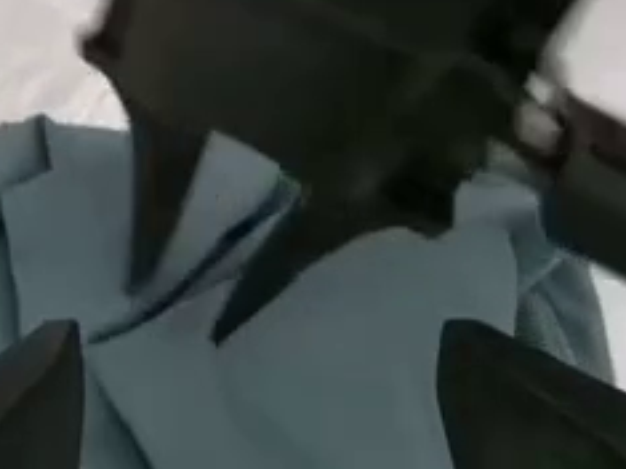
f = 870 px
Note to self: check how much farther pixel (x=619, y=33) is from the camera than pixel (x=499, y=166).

About 36.1 centimeters

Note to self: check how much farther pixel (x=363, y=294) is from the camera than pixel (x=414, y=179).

About 8.6 centimeters

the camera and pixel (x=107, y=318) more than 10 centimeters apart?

Yes

